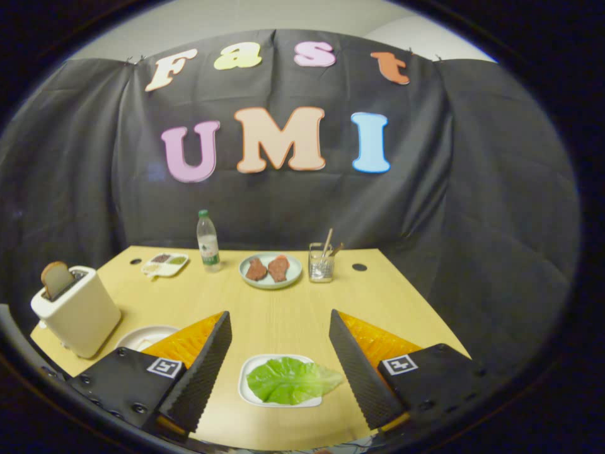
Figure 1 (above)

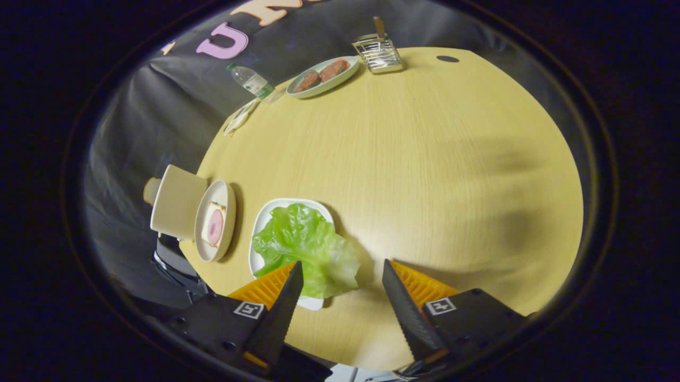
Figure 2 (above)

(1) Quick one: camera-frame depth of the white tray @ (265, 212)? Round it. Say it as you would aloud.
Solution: Twenty-four centimetres
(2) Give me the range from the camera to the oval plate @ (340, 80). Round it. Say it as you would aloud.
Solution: Twenty-nine centimetres
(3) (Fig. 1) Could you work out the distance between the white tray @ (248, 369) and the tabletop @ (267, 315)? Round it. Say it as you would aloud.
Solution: Eighteen centimetres
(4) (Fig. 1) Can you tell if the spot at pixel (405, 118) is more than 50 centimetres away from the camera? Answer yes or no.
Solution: Yes
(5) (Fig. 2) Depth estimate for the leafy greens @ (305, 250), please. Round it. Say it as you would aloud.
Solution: Eighteen centimetres
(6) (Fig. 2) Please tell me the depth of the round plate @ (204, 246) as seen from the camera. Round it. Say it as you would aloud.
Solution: Thirty-two centimetres
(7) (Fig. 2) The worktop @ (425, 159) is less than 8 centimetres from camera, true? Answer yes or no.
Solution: No
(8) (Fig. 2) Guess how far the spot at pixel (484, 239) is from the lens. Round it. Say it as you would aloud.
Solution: Twelve centimetres
